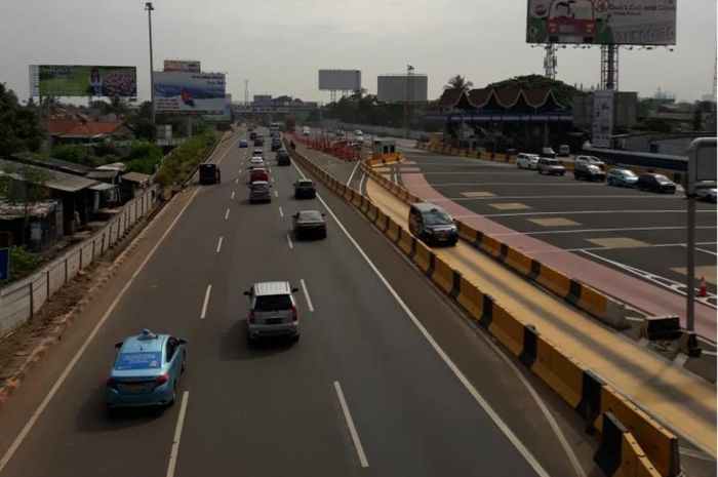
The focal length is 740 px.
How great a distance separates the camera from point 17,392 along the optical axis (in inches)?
670

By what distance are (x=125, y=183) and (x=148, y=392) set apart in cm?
4453

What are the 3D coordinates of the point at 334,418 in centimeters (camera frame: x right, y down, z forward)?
(-49, 363, 1491)

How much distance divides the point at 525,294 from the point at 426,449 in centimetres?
1291

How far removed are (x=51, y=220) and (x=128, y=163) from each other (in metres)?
33.9

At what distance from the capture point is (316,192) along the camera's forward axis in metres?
57.9

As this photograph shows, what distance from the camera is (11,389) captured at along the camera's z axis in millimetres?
16922

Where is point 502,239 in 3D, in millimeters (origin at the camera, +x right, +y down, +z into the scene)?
(7167, 51, 36906)

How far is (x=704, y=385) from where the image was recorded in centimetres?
1633

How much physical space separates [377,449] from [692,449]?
5.62m

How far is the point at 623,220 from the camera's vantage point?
4212 centimetres

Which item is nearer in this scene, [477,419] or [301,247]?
[477,419]

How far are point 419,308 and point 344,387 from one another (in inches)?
297

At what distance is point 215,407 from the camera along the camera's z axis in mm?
15672

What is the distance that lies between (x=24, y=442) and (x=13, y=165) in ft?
116

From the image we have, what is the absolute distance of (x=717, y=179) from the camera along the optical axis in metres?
16.6

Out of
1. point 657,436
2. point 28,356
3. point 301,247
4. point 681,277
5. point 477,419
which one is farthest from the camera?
point 301,247

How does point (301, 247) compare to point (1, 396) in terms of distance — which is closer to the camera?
point (1, 396)

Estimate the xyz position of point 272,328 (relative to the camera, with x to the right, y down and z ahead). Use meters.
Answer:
(-2.29, 2.39, 19.48)

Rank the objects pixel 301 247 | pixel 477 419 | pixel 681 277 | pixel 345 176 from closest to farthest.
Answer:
pixel 477 419, pixel 681 277, pixel 301 247, pixel 345 176

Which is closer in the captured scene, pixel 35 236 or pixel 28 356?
pixel 28 356

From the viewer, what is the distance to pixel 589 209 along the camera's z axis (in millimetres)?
46281

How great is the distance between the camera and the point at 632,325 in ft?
69.2
